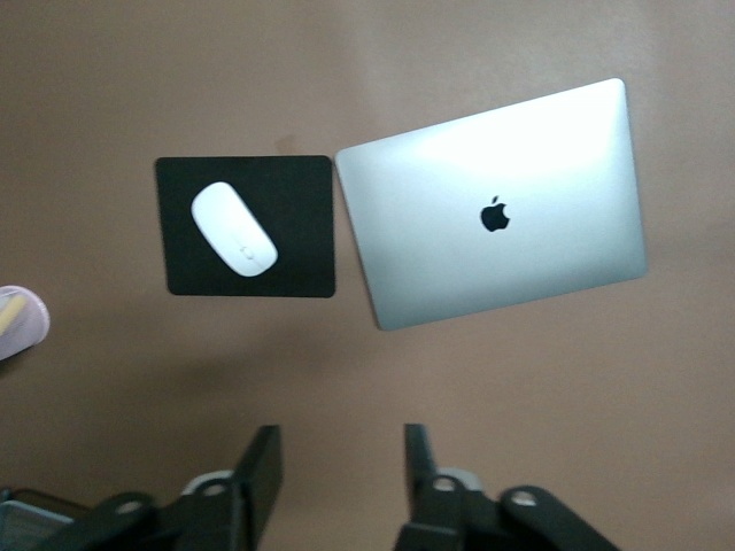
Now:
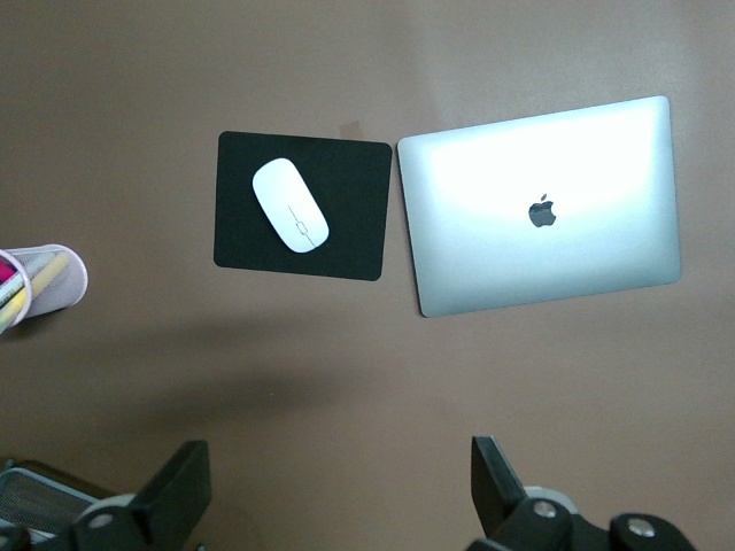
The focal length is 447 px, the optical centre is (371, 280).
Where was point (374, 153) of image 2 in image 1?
[314, 167]
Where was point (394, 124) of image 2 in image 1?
[331, 134]
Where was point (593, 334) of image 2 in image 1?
[558, 335]
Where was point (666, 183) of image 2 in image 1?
[626, 173]
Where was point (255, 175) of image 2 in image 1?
[194, 201]
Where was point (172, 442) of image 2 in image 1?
[154, 464]
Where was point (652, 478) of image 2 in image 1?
[628, 469]
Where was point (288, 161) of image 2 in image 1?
[226, 184]
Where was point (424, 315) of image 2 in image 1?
[382, 328]
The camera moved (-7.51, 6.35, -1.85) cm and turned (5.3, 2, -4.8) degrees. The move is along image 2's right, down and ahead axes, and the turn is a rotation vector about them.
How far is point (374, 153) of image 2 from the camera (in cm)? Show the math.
Same point in image 1: (314, 167)
Lens distortion: small
Corrected for the turn = (314, 167) rotated by (-5.3, -2, 4.8) degrees = (307, 205)
Parallax in x = 307 − 374 = -67 px
Pixels from centre = 307 − 371 = -64 px
Depth = (focal length × move right − pixels from centre × move ahead) ÷ parallax = (447 × (-7.51) − (-64) × (-1.85)) ÷ (-67) = (-3356.97 − 118.4) ÷ (-67) = -3475.37 ÷ (-67) = 51.9 cm
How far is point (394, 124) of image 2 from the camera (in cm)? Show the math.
Same point in image 1: (331, 134)
Lens distortion: small
Corrected for the turn = (331, 134) rotated by (-5.3, -2, 4.8) degrees = (327, 175)
Parallax in x = 327 − 394 = -67 px
Pixels from centre = 327 − 371 = -44 px
Depth = (focal length × move right − pixels from centre × move ahead) ÷ parallax = (447 × (-7.51) − (-44) × (-1.85)) ÷ (-67) = (-3356.97 − 81.4) ÷ (-67) = -3438.37 ÷ (-67) = 51.3 cm
